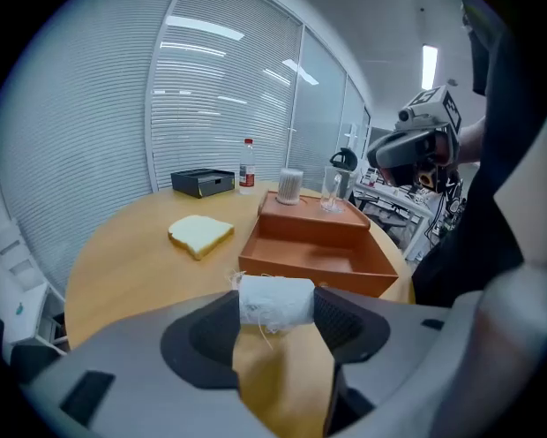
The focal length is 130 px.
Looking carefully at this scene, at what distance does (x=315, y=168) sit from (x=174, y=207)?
1.64 m

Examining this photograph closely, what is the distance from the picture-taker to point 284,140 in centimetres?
112.9

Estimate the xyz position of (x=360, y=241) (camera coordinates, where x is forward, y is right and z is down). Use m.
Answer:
(0.268, 0.197, 0.051)

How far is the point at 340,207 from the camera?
0.973ft

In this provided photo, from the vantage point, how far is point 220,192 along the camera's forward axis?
1.853 ft

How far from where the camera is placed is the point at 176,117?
0.54 m

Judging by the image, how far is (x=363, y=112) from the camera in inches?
79.22

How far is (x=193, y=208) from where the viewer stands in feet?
1.31

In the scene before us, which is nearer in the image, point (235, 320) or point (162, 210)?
point (235, 320)

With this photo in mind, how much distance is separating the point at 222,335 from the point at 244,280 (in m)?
0.04

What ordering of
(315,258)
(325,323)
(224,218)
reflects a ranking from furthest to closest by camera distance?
(224,218), (315,258), (325,323)

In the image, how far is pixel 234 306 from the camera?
75 millimetres

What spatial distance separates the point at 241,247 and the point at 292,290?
188 mm

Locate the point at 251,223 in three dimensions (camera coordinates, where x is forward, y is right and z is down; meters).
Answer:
(0.355, -0.061, 0.013)

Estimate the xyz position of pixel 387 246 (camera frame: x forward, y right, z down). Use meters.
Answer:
(0.306, 0.327, 0.079)

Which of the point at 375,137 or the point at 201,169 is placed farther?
the point at 375,137

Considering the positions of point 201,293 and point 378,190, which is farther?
point 378,190

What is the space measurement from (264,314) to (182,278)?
0.560 ft

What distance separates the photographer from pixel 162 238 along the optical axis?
25.0 centimetres

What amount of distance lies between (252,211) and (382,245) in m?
0.41

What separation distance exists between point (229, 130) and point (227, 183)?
0.49m

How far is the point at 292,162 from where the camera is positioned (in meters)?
1.31

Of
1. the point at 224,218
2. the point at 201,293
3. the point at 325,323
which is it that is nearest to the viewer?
the point at 325,323
